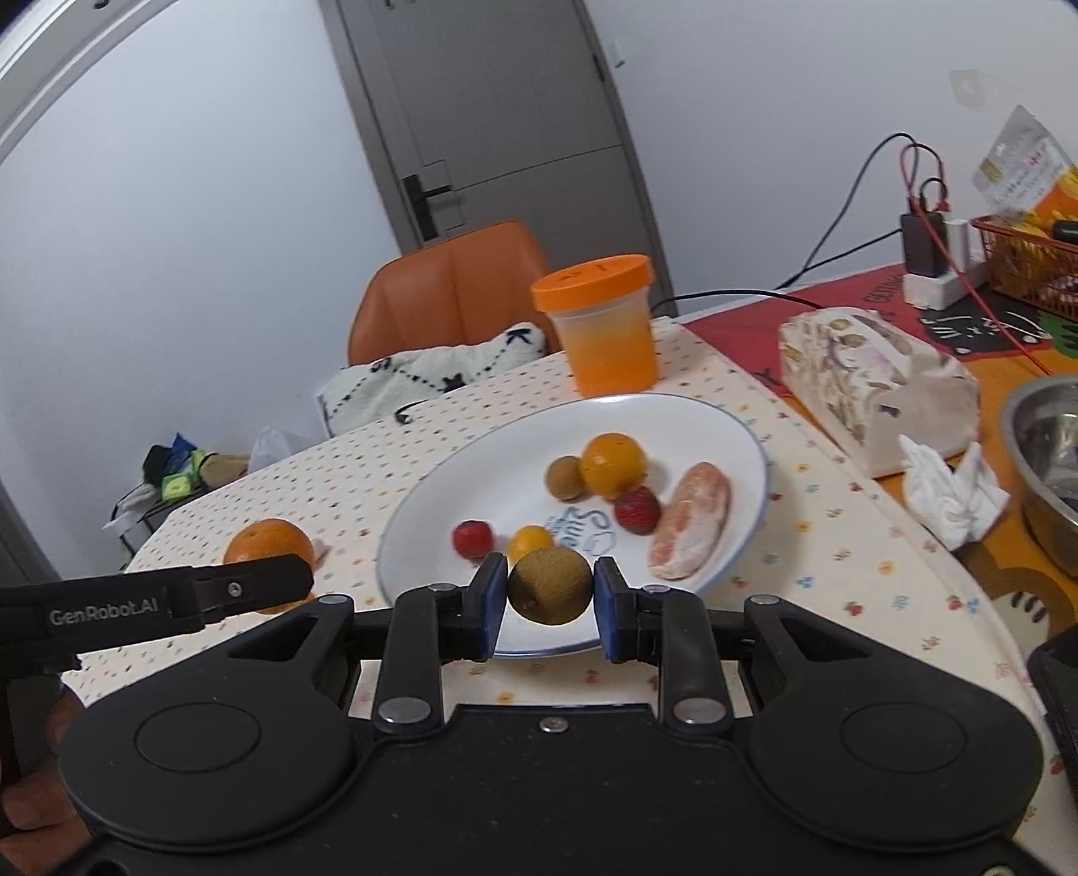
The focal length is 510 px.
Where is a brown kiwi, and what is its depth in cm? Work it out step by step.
Pixel: (552, 579)
Edge pixels: (550, 548), (550, 624)
Apparent span = 624 - 548 = 76 px
True span: about 1.9 cm
Depth = focal length * true span / apparent span = 510 * 1.9 / 76 = 12.8 cm
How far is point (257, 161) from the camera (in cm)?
131.8
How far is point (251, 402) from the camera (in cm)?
166.5
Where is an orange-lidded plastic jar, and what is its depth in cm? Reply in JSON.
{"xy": [593, 302], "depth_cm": 37.5}
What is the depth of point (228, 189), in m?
1.330
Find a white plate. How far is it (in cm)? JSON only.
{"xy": [492, 478], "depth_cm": 32.4}
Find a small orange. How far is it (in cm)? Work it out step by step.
Pixel: (612, 460)
Edge pixels: (584, 480), (639, 447)
Apparent span = sqrt((639 - 584)^2 + (480 - 447)^2) = 64 px
True span: about 3.6 cm
Depth = focal length * true span / apparent span = 510 * 3.6 / 64 = 28.7 cm
